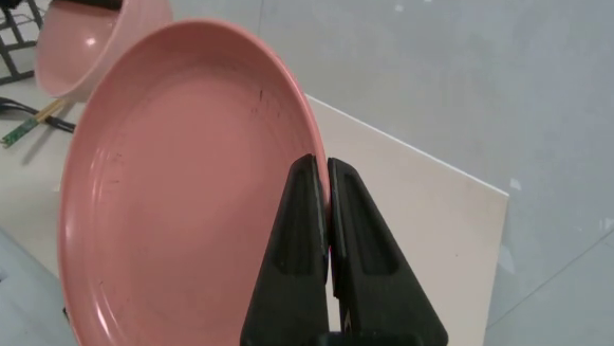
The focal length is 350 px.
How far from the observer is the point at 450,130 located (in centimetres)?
68.5

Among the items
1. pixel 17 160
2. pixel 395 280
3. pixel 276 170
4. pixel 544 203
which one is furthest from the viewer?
pixel 544 203

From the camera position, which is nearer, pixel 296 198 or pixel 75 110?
pixel 296 198

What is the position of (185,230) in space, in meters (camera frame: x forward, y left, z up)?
(0.161, 0.058, -0.027)

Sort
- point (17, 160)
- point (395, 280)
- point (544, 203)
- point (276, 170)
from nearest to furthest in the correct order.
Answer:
point (395, 280)
point (276, 170)
point (17, 160)
point (544, 203)

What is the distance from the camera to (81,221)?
180mm

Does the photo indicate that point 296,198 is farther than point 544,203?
No

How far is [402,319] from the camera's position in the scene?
2.80 inches

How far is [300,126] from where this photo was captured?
125 millimetres

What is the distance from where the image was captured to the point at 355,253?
0.281 ft

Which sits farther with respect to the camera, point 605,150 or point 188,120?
point 605,150

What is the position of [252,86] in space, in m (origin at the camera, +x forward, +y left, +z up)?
(0.143, 0.023, 0.036)

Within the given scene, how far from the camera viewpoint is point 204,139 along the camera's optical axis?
15.9 cm

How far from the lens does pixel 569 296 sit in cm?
73.1

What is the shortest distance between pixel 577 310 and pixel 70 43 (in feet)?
3.261

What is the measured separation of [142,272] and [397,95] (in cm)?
63.0

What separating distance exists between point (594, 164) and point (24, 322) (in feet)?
4.925

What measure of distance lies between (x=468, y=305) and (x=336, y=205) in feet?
1.694

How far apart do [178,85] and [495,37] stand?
57.8cm

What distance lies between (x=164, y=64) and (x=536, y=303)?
913mm

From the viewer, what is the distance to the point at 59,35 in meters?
0.338

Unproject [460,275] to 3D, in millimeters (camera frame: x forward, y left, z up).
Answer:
(561, -247, -166)

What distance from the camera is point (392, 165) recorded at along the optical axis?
0.723 m
